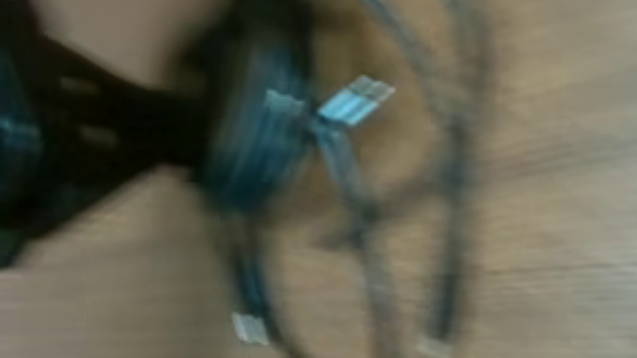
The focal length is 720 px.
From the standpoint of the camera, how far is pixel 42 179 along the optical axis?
0.815 feet

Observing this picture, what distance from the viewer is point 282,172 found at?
0.32 metres

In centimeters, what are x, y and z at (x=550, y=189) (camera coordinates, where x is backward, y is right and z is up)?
(-22.3, 7.5, -0.3)

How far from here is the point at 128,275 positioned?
41.9 cm

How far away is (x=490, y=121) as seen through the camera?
0.24 m

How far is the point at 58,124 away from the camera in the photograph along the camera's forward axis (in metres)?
0.25

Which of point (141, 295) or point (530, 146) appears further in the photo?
point (141, 295)

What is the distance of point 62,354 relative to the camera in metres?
0.47

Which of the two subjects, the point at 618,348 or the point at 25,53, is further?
the point at 25,53

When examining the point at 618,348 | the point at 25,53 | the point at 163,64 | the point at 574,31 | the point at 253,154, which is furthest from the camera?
the point at 163,64

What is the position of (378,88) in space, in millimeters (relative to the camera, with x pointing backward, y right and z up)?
(-283, 25, 35)

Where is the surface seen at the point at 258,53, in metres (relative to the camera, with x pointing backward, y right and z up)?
(-0.320, -0.024, 0.054)

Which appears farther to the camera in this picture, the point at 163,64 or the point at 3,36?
the point at 163,64

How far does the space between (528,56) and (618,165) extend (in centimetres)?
5.0

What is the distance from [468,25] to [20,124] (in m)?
0.15

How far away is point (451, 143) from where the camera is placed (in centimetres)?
25.5

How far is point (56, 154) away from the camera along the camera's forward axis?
0.811 feet

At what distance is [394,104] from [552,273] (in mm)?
93

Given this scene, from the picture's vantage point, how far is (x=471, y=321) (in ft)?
0.80

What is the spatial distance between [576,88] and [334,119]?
0.11m

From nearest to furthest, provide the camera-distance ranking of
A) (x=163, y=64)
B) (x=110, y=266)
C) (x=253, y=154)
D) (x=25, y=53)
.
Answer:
(x=25, y=53), (x=253, y=154), (x=163, y=64), (x=110, y=266)

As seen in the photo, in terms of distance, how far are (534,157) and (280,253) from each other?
134 mm

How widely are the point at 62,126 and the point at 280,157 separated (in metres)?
0.10
